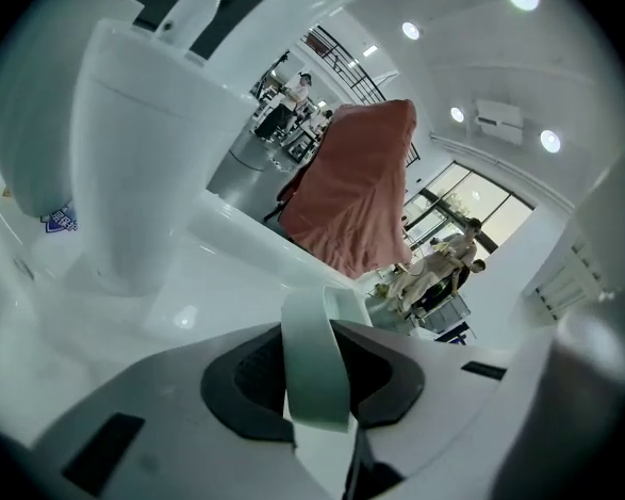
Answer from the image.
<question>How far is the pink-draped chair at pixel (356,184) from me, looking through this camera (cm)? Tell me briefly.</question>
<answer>About 49.4 centimetres from the camera.</answer>
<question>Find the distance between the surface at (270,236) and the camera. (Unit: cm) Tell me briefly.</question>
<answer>Estimated at 15.8 centimetres.</answer>
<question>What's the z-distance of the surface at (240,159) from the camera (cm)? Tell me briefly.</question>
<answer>Close to 142.6 centimetres.</answer>
